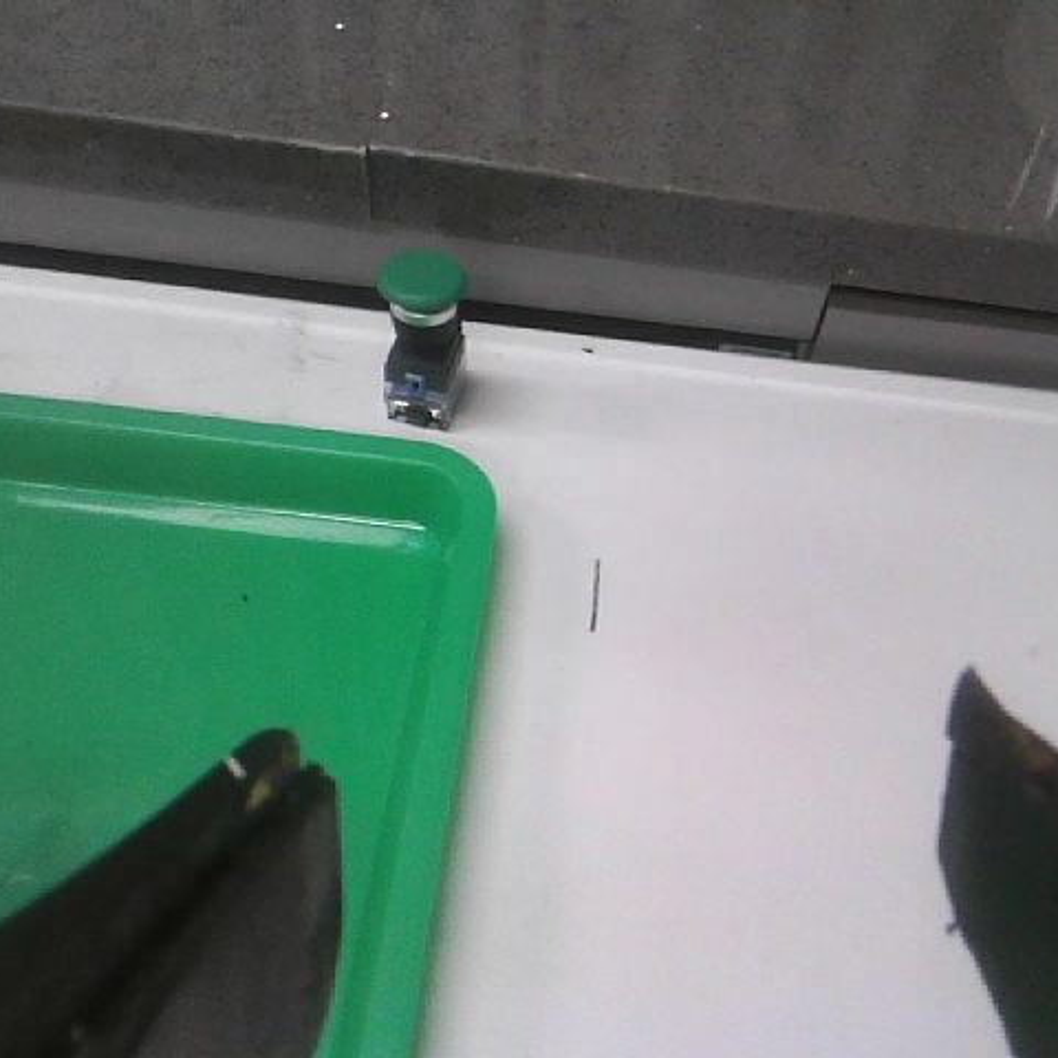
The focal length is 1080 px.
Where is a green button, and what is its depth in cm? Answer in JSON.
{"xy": [424, 281], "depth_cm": 46.5}
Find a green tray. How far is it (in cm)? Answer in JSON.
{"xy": [148, 585], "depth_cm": 43.3}
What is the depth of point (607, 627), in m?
0.450
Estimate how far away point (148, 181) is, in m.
0.506
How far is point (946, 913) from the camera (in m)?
0.388
